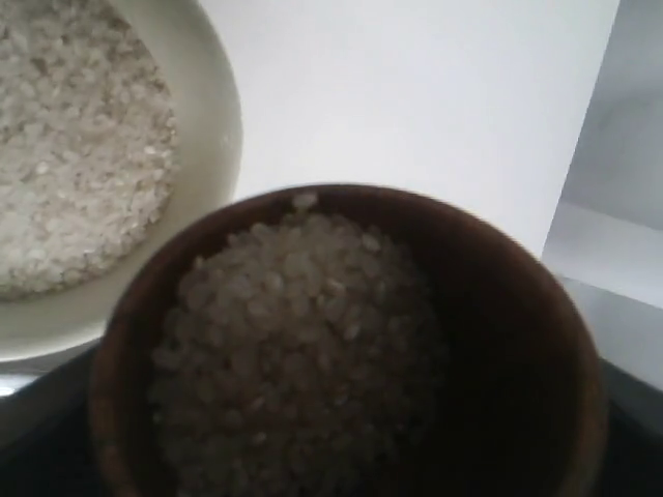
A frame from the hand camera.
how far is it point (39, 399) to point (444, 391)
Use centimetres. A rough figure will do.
The distance is about 7 centimetres.
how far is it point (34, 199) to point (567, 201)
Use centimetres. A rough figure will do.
The distance is about 51 centimetres.
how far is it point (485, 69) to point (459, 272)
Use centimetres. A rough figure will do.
The distance is about 28 centimetres.
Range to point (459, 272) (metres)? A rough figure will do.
It's roughly 0.10 metres from the lens.
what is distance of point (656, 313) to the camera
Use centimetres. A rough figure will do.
Somewhere near 53 centimetres.
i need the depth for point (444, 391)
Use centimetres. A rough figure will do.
The camera is 11 centimetres from point (444, 391).
